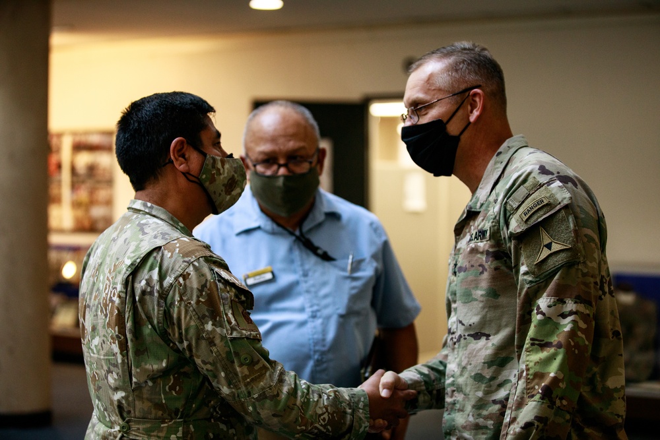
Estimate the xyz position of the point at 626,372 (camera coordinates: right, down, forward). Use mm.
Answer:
(2172, 1116, 4727)

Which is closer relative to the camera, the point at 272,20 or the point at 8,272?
the point at 8,272

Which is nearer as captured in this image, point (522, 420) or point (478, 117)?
point (522, 420)

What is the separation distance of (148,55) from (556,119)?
13.4 feet

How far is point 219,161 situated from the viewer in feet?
5.55

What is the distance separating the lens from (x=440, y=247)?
668 cm

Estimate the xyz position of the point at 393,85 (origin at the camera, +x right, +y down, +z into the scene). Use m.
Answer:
(0.56, -1.20, 5.75)

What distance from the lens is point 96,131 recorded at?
704 cm

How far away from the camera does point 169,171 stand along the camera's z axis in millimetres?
1611

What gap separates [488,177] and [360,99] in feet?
13.9

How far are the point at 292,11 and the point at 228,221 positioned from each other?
3.22 m

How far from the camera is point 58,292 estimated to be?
7090 mm

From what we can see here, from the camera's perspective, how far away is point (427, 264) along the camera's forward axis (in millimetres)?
6594

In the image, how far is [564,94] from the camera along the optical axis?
5.17 m

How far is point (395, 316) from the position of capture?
2.48 m

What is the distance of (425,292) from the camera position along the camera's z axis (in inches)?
259

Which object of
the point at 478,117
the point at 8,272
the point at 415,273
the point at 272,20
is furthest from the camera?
the point at 415,273

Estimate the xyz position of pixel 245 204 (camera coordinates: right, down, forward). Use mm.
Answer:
(-325, -58, 2473)

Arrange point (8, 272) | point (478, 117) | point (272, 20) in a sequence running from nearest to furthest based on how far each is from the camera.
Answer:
point (478, 117), point (8, 272), point (272, 20)

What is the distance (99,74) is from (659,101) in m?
5.42

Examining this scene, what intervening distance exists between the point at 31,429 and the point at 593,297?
4495mm

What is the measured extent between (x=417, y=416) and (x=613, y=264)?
76.4 inches

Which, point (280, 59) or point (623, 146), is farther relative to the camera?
point (280, 59)
